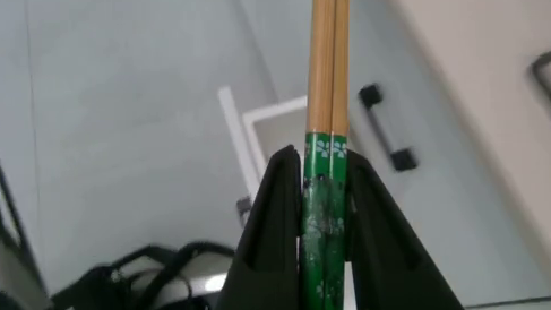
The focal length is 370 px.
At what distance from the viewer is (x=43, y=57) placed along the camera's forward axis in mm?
1294

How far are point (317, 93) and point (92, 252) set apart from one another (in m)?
1.058

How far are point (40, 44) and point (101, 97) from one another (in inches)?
13.45

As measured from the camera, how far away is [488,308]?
316 millimetres

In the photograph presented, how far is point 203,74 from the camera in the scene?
1201 mm

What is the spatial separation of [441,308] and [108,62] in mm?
1367

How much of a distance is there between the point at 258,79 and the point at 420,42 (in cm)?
92.4

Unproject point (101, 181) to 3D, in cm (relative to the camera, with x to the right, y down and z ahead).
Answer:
(-50.0, 7.8, 108.1)

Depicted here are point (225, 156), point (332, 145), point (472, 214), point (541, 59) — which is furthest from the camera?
point (225, 156)

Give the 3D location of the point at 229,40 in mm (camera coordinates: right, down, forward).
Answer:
(-153, -378, 1246)

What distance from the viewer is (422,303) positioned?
70mm

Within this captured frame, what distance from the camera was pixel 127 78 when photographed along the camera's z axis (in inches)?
48.26

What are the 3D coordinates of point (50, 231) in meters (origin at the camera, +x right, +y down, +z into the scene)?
(-0.619, 0.212, 1.035)

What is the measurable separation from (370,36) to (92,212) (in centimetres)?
93.8

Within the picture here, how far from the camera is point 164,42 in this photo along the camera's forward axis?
4.167 ft

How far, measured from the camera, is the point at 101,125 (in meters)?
1.162

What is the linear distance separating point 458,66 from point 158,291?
0.669 metres

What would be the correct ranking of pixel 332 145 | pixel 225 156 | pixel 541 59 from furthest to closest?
pixel 225 156 > pixel 541 59 > pixel 332 145

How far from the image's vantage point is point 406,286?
74 mm

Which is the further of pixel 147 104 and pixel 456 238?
pixel 147 104

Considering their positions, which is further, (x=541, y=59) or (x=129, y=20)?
(x=129, y=20)

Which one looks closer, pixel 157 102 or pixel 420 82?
pixel 420 82

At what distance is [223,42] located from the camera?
1.244m
